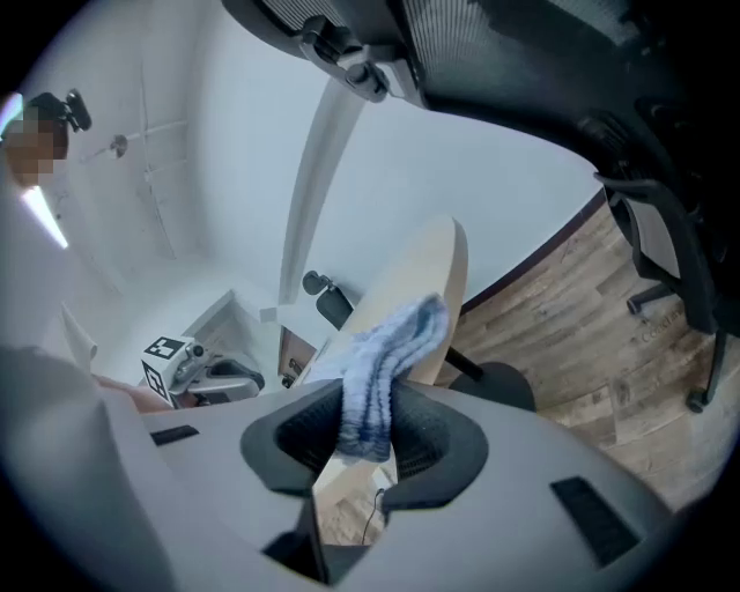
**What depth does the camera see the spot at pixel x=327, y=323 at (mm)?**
2124 mm.

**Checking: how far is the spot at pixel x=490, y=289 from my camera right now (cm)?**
101.4 cm.

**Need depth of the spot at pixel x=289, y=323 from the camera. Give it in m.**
2.172 m.

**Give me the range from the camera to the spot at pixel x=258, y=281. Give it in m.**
1.861 m.

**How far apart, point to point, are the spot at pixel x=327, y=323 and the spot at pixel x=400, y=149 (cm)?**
188.6 cm.

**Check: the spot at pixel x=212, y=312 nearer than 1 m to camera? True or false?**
False.

